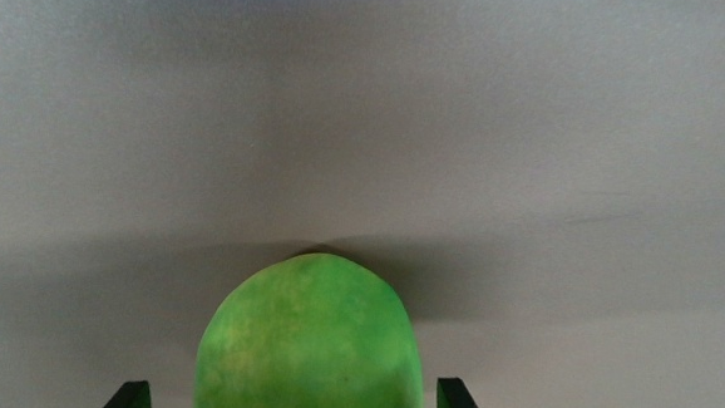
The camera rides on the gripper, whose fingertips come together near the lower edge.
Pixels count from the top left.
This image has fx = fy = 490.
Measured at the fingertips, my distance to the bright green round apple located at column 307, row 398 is 2.9 cm.
